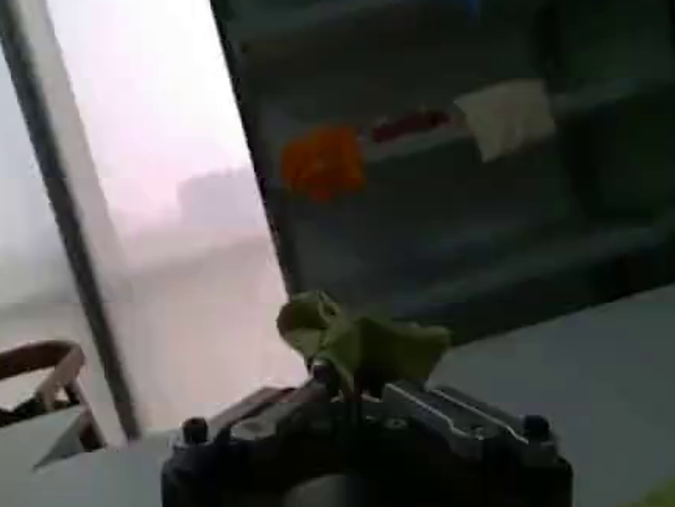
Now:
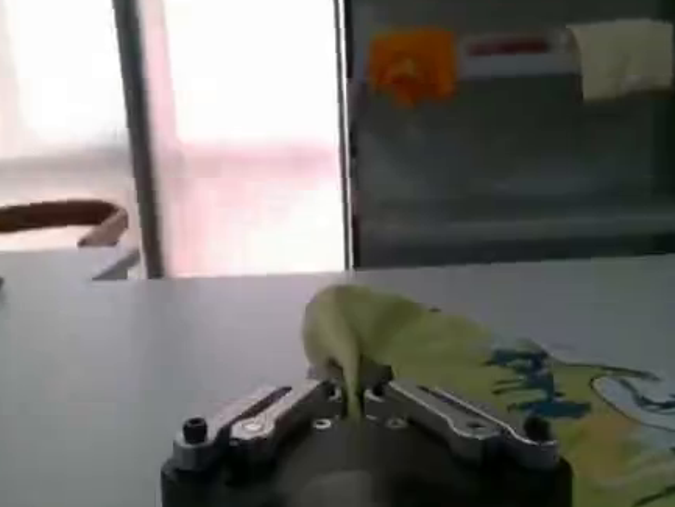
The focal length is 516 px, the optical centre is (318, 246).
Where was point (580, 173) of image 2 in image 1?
[504, 217]
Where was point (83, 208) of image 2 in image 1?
[35, 353]
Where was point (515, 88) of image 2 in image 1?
[425, 154]
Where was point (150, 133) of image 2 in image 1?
[91, 261]
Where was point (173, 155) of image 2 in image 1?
[117, 280]
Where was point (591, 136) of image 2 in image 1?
[505, 182]
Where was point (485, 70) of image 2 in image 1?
[389, 152]
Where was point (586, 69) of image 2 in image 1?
[478, 133]
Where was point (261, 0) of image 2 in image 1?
[173, 119]
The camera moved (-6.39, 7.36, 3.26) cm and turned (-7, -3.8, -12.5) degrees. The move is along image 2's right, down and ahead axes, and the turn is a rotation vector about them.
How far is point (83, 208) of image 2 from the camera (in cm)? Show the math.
Match in image 1: (35, 353)
Lens distortion: small
Corrected for the turn = (35, 353) rotated by (7, 3.8, 12.5) degrees = (72, 230)
Parallax in y = 230 − 208 = 22 px
Pixels from centre = 230 − 246 = -16 px
Depth = (focal length × move down − pixels from centre × move ahead) ÷ parallax = (516 × 7.36 − (-16) × 3.26) ÷ 22 = (3797.76 − (-52.16)) ÷ 22 = 3849.92 ÷ 22 = 175.0 cm
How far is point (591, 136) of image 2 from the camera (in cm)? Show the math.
Match in image 1: (505, 182)
Lens distortion: small
Corrected for the turn = (505, 182) rotated by (7, 3.8, 12.5) degrees = (565, 163)
Parallax in y = 163 − 136 = 27 px
Pixels from centre = 163 − 246 = -83 px
Depth = (focal length × move down − pixels from centre × move ahead) ÷ parallax = (516 × 7.36 − (-83) × 3.26) ÷ 27 = (3797.76 − (-270.58)) ÷ 27 = 4068.34 ÷ 27 = 150.7 cm
